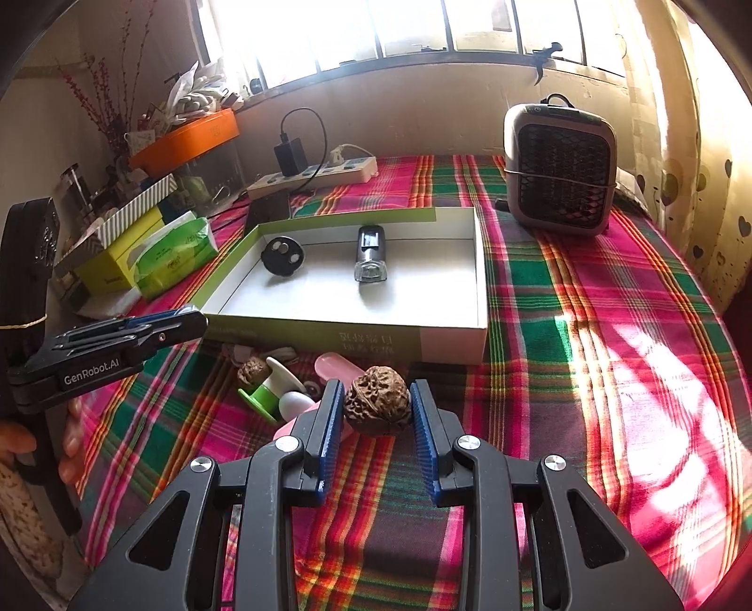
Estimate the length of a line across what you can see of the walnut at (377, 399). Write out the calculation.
Actual span ≈ 2.8 cm
Edge pixels: (377, 366), (377, 435)
Apparent span = 435 − 366 = 69 px
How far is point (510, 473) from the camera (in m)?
0.067
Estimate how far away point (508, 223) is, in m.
0.279
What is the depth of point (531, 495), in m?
0.061
